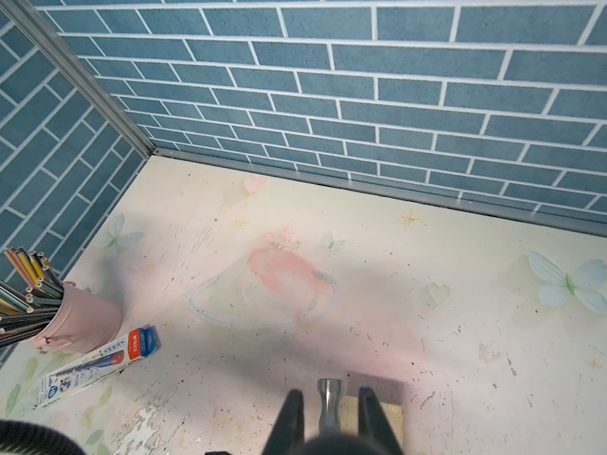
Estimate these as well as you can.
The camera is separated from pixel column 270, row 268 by 54.3 centimeters.
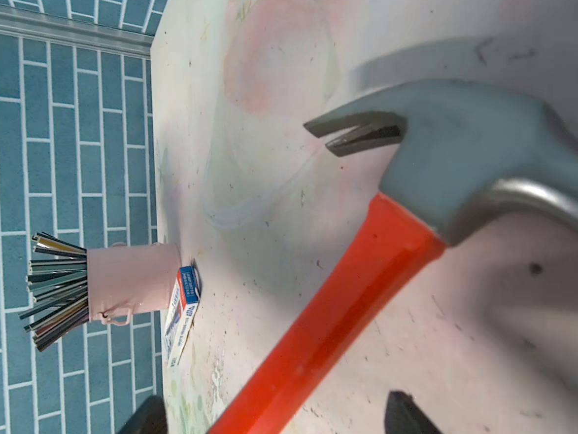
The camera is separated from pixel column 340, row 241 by 16.5 centimeters.
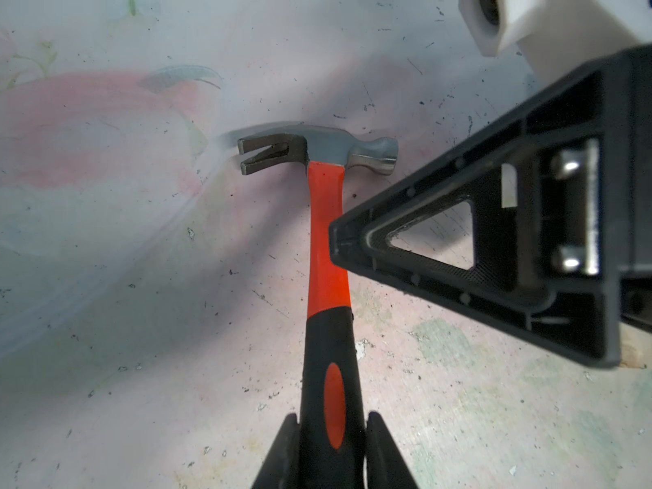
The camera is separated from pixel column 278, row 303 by 18.4 centimeters.
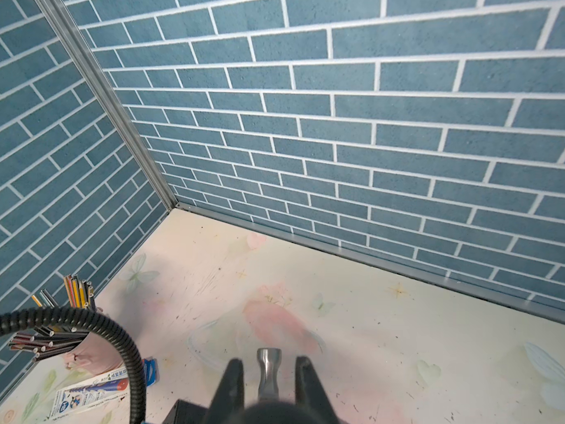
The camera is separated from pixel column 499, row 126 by 36.1 centimeters.
